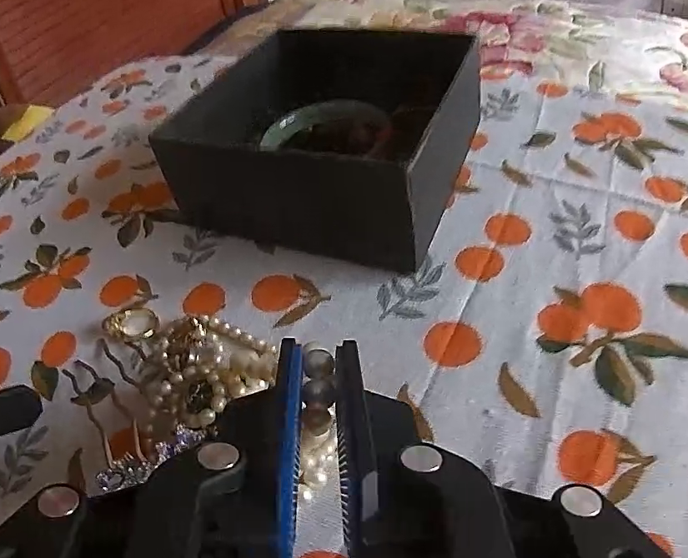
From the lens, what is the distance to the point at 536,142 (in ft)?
0.87

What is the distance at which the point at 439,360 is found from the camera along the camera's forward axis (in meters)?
0.19

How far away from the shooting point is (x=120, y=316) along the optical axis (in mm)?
224

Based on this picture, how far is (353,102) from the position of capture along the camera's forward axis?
272 mm

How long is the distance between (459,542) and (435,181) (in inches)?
6.56

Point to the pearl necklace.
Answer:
(316, 402)

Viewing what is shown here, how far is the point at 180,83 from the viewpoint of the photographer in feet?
1.29

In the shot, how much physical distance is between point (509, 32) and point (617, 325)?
3.293 ft

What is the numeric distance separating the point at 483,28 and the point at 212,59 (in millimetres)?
820

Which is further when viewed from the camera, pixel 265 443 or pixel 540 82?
pixel 540 82

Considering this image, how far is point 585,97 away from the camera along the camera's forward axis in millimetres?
288

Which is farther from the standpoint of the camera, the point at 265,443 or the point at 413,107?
the point at 413,107

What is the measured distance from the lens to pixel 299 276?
0.23m

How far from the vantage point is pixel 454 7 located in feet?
3.66

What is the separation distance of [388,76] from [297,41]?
6.1 cm

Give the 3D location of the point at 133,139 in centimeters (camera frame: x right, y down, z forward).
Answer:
(-15.3, -10.0, 34.2)

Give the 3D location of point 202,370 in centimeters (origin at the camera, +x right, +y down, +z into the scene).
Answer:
(-4.9, 3.3, 17.4)
